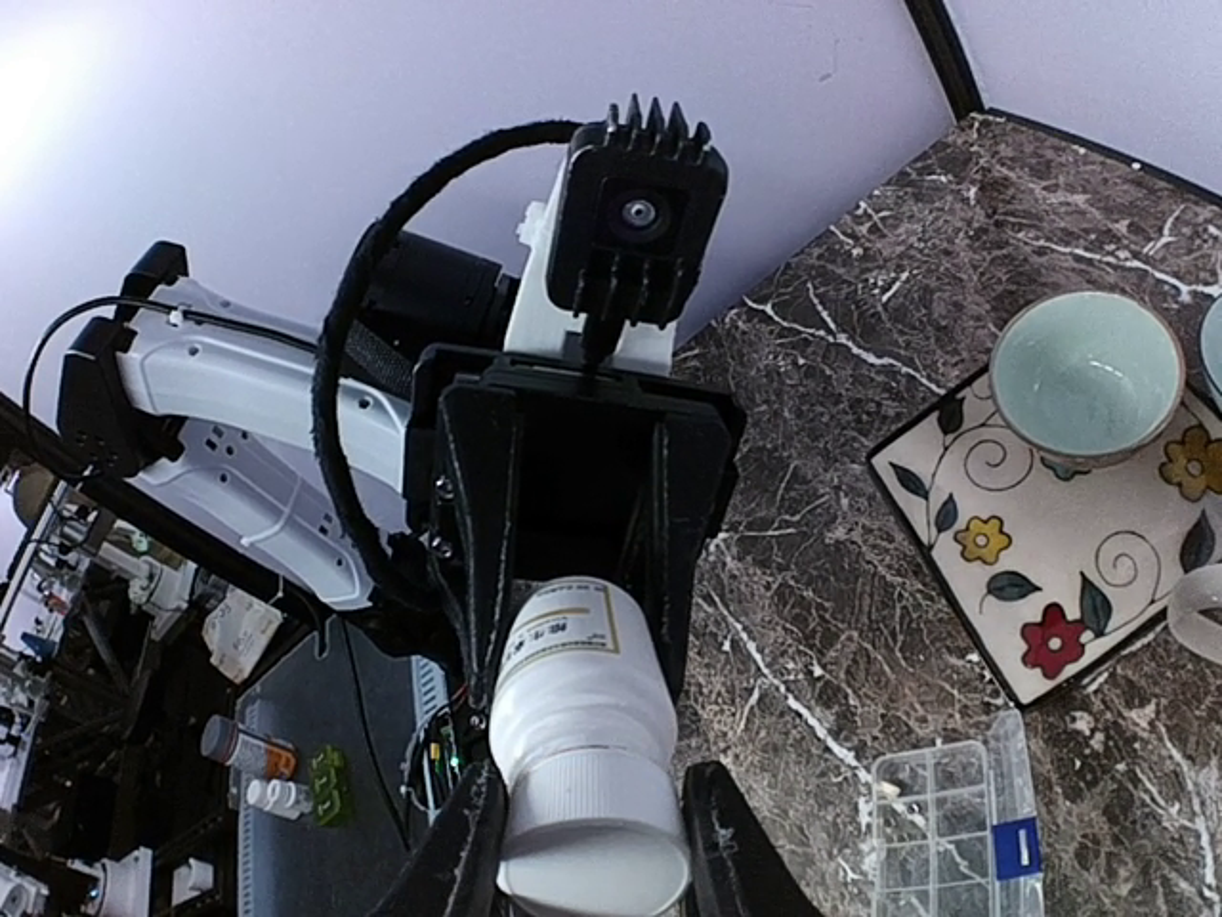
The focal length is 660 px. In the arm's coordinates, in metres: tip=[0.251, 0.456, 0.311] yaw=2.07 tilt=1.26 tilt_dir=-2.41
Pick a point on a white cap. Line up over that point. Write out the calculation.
White cap: pixel (596, 839)
Going straight down, the gripper lands at: (595, 792)
Offset right in the image ~ 0.008 m
Offset up in the image ~ -0.010 m
Image right, in the arm's axes = (cos(yaw), sin(yaw)) = (cos(2.07), sin(2.07)) = (-0.479, 0.878)
Image up, in the arm's axes = (-sin(yaw), cos(yaw)) = (-0.878, -0.479)
Move = offset right * image right + offset up * image up = 0.008 * (-0.479, 0.878) + (-0.010) * (-0.878, -0.479) = (0.005, 0.012) m
Target = tip + move = (0.251, 0.456) + (0.005, 0.012) = (0.256, 0.468) m
Distance to move = sqrt(0.005**2 + 0.012**2) = 0.013 m
Lined up already (within 0.02 m)? 0.013 < 0.02, so yes
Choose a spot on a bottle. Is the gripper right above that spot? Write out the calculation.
Bottle: pixel (583, 726)
Going straight down, the gripper lands at: (595, 792)
Offset right in the image ~ 0.004 m
Offset up in the image ~ 0.008 m
Image right, in the arm's axes = (cos(yaw), sin(yaw)) = (cos(2.07), sin(2.07)) = (-0.479, 0.878)
Image up, in the arm's axes = (-sin(yaw), cos(yaw)) = (-0.878, -0.479)
Move = offset right * image right + offset up * image up = 0.004 * (-0.479, 0.878) + 0.008 * (-0.878, -0.479) = (-0.009, 0.000) m
Target = tip + move = (0.251, 0.456) + (-0.009, 0.000) = (0.242, 0.456) m
Distance to move = sqrt((-0.009)**2 + 0.000**2) = 0.009 m
Lined up (within 0.02 m)? 0.009 < 0.02, so yes
